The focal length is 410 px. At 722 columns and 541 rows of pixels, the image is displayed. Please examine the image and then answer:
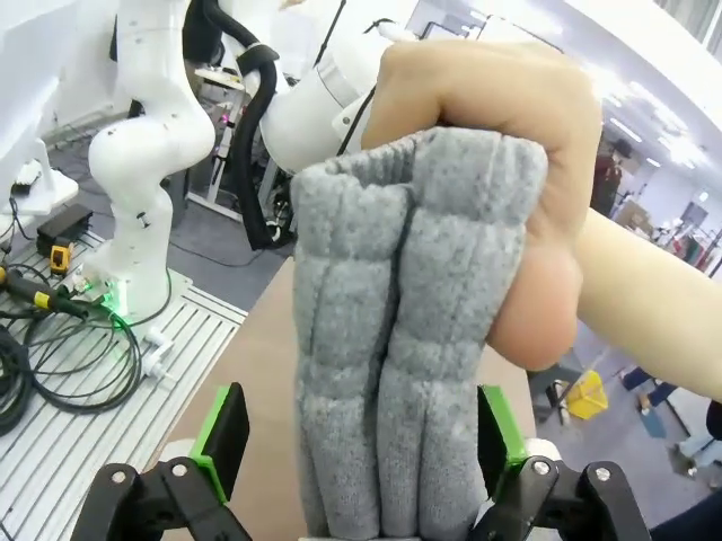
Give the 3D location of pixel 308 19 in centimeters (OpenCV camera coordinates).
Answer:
(-30.6, -149.3, 198.7)

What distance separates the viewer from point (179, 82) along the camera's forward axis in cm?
54.8

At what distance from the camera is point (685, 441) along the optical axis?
7.343ft

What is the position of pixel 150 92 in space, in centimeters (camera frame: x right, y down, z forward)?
(-32.8, -29.2, 52.8)

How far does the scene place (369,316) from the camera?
9.6 cm

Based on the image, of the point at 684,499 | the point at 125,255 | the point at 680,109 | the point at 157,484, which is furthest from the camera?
the point at 680,109

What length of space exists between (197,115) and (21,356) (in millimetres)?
516

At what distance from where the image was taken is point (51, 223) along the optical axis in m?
0.729

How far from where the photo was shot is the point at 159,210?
0.624 m

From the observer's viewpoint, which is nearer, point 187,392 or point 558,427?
point 187,392

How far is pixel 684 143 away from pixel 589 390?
3.993m

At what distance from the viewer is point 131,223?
1.991ft

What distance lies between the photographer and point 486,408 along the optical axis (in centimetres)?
11.5

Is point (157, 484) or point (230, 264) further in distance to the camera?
point (230, 264)

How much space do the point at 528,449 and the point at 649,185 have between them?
6.062 metres

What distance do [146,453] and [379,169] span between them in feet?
2.104

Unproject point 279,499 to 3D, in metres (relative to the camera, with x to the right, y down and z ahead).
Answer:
(-0.100, 0.264, 0.438)

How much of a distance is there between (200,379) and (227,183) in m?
2.119

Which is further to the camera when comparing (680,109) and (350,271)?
(680,109)

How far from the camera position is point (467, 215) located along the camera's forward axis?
0.085 metres

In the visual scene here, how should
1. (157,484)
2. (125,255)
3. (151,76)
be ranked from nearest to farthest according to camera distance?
(157,484) < (151,76) < (125,255)

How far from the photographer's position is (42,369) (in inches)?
21.26
